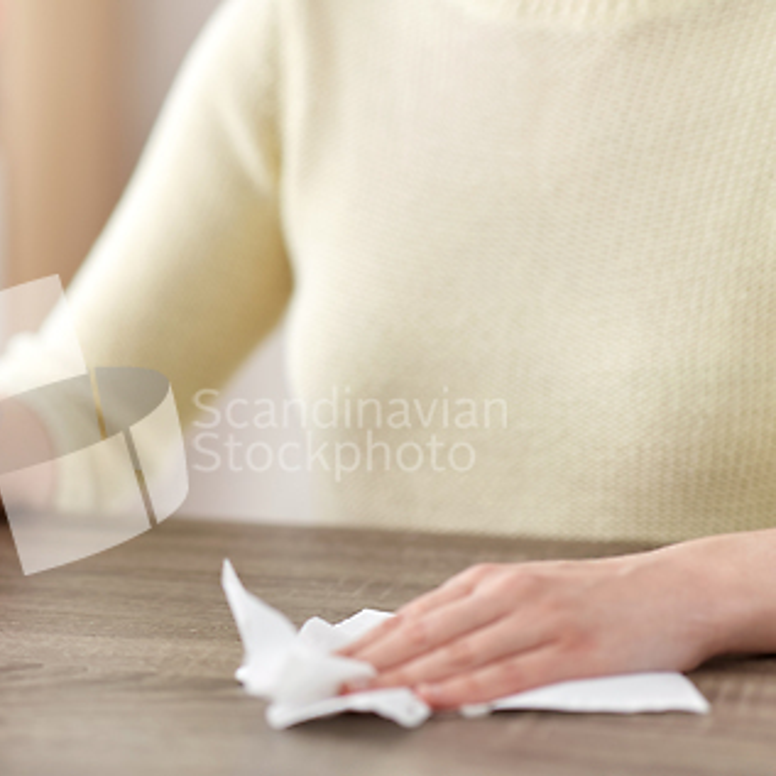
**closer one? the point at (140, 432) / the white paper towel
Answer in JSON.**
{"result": "white paper towel"}

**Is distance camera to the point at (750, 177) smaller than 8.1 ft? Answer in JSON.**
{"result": true}

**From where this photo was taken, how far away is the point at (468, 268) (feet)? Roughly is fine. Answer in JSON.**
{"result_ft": 4}

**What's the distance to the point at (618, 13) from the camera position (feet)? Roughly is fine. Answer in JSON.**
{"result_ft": 4}

